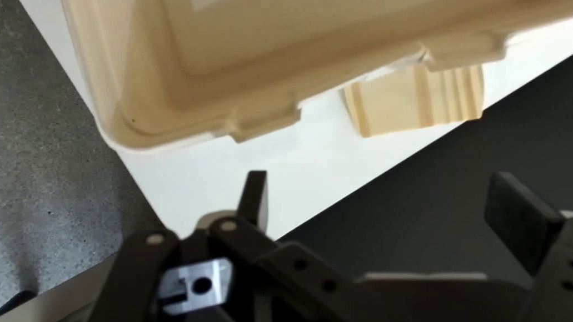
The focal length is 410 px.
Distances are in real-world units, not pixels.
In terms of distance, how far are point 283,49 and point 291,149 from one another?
5.1cm

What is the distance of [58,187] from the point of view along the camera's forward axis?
1.043 meters

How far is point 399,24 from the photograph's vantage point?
0.629ft

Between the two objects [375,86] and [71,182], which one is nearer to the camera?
[375,86]

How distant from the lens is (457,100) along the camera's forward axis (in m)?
0.194

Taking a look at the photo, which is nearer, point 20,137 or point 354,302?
point 354,302

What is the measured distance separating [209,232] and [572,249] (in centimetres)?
9.2

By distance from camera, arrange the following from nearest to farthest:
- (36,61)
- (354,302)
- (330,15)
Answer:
1. (354,302)
2. (330,15)
3. (36,61)

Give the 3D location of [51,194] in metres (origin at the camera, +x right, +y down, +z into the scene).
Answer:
(-0.588, 0.084, 1.047)

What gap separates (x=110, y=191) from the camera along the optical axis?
102.8 centimetres

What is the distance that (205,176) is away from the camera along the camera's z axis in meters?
0.218

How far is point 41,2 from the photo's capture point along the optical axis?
216 millimetres

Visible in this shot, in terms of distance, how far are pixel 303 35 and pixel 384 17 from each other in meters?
0.040

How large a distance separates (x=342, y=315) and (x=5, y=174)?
121.7cm

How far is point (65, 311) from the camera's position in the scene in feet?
1.984

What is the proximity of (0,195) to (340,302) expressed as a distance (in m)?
1.229

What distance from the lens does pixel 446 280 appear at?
0.316 ft

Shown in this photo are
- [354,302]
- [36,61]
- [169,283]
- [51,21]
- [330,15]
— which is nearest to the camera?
[354,302]

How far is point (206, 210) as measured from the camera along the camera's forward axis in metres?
0.221

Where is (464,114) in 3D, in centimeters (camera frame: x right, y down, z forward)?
(8.6, -2.3, 19.4)

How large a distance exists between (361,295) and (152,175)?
6.43 inches

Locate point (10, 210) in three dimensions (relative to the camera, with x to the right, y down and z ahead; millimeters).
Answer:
(-699, 124, 1063)
